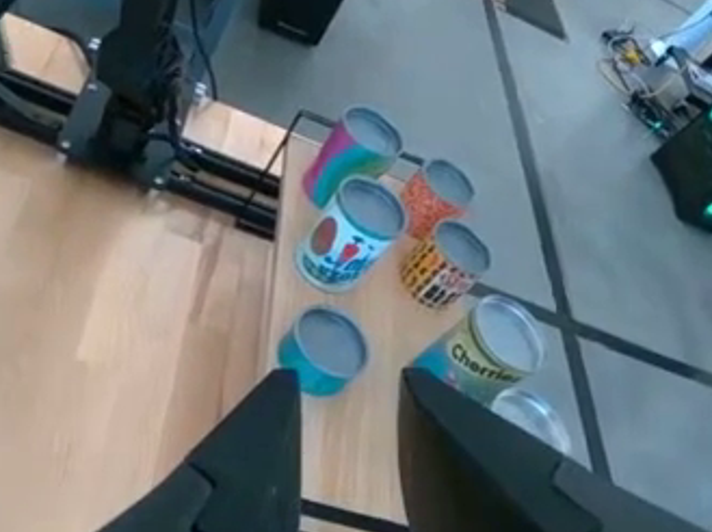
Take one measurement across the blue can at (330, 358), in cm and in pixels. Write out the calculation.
Actual span ≈ 6.2 cm
Opposite edges: (294, 322), (352, 380)
Span in pixels = sqrt((352 - 294)^2 + (380 - 322)^2) = 82 px
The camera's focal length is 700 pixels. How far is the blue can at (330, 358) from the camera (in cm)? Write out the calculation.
Depth = focal length * actual span / span in pixels = 700 * 6.2 / 82 = 52.9 cm
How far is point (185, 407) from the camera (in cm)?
65.6
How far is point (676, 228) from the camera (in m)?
3.39
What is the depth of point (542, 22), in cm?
422.5
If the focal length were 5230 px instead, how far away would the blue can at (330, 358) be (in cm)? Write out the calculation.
Depth = focal length * actual span / span in pixels = 5230 * 6.2 / 82 = 395.4 cm
